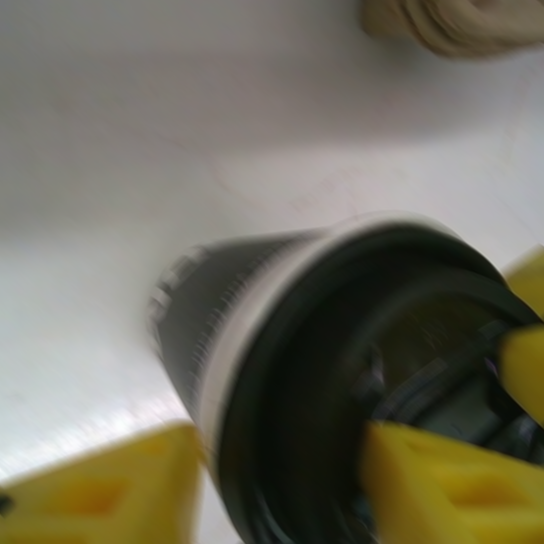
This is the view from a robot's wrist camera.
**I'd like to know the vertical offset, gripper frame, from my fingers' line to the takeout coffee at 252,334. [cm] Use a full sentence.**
The up/down move of the end effector in its own frame that lines it up with the takeout coffee at 252,334 is 2.1 cm up.

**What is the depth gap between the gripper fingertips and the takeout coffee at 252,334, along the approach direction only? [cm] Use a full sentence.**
The remaining forward travel before the fingers are even with the takeout coffee at 252,334 is 0.9 cm.

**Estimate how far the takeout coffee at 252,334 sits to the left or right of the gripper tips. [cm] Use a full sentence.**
The lateral move that lines the hand up with the takeout coffee at 252,334 is 0.6 cm left.

